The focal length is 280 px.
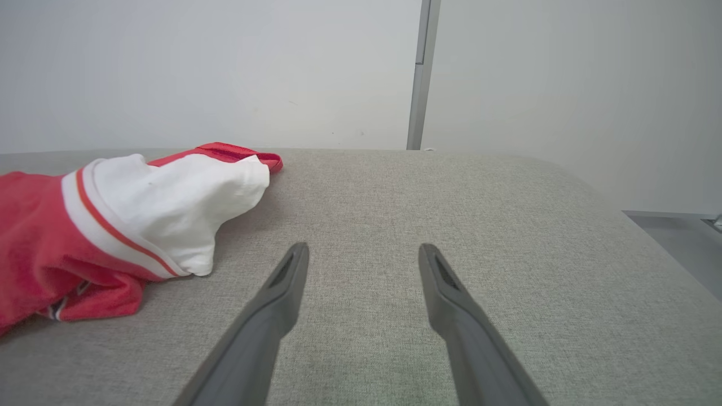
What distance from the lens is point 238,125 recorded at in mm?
549

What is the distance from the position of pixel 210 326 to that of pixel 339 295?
0.082 m

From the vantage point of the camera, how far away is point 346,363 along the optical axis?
15.5 cm

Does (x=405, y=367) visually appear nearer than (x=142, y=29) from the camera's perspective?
Yes

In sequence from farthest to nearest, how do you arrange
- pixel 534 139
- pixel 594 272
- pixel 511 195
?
pixel 534 139
pixel 511 195
pixel 594 272

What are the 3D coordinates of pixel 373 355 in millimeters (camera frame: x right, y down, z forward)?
(8, 88, 158)

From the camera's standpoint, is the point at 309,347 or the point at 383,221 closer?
the point at 309,347

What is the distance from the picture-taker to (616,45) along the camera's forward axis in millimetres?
503

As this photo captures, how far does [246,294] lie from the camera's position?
7.39 inches

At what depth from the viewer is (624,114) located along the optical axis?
1.893 feet

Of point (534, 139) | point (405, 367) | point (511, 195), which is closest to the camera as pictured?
point (405, 367)

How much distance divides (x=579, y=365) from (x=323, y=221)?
0.202 m

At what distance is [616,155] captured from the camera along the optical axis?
63.2cm

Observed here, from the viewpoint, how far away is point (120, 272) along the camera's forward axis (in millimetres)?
163

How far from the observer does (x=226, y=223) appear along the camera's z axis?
24.4cm

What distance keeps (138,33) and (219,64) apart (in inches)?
5.31

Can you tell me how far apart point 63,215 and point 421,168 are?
32.0cm

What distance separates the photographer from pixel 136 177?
0.536 feet

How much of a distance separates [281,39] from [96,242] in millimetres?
447

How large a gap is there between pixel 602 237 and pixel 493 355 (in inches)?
11.13

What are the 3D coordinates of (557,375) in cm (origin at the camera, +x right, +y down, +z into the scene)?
(11.2, 9.9, 15.1)

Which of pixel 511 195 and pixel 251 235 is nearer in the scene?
pixel 251 235

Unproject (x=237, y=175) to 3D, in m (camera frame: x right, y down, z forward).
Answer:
(-0.083, -0.019, 0.188)
